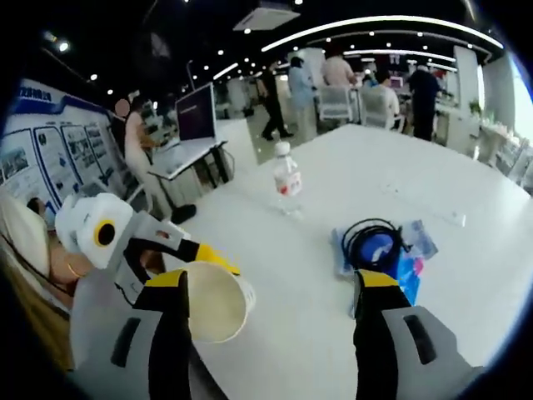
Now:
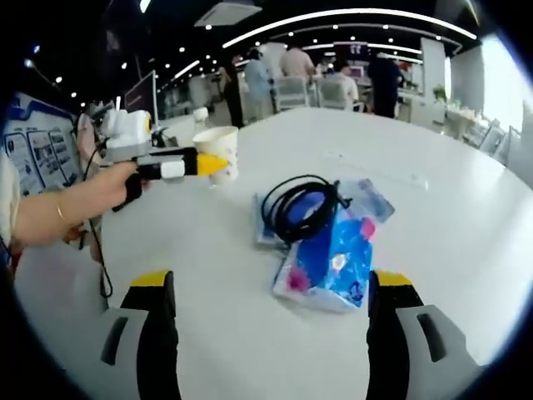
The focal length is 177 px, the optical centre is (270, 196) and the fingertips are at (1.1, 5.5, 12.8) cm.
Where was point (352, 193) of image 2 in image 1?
[407, 234]
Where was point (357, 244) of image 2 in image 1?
[410, 278]
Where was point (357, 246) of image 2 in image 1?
[410, 280]
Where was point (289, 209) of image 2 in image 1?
[361, 246]
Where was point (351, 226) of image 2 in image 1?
[408, 264]
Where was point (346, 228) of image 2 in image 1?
[405, 266]
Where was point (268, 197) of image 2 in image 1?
[346, 234]
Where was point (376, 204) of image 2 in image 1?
[424, 244]
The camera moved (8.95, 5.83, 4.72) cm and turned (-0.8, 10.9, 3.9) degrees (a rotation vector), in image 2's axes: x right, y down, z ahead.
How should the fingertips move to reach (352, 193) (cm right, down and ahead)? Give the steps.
Same point in image 1: (407, 234)
Lens distortion: too large to triangulate
Depth ≈ 28.5 cm
Right of the camera ≈ 14.4 cm
Down from the camera ≈ -0.5 cm
Offset = (right, down, depth) − fingertips = (14.4, -0.5, 28.5) − (1.1, 5.5, 12.8) = (13.3, -6.0, 15.7) cm
If I closed now, would that point be between the fingertips? no
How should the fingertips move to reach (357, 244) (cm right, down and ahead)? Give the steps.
Same point in image 1: (410, 278)
Lens distortion: too large to triangulate
Depth ≈ 19.3 cm
Right of the camera ≈ 10.8 cm
Down from the camera ≈ 5.9 cm
Offset = (right, down, depth) − fingertips = (10.8, 5.9, 19.3) − (1.1, 5.5, 12.8) = (9.7, 0.4, 6.5) cm
If I closed now, would that point be between the fingertips? no
